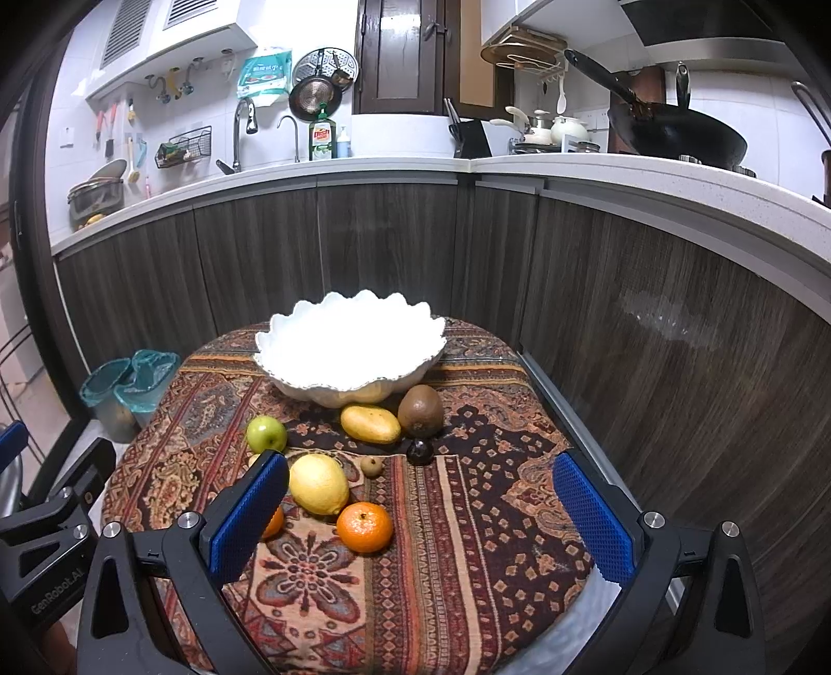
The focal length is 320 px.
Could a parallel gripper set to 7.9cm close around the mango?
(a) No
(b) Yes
(b) Yes
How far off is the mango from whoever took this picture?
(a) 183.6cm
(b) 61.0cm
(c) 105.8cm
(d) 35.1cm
(d) 35.1cm
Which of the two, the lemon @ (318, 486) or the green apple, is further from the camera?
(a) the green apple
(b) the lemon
(a) the green apple
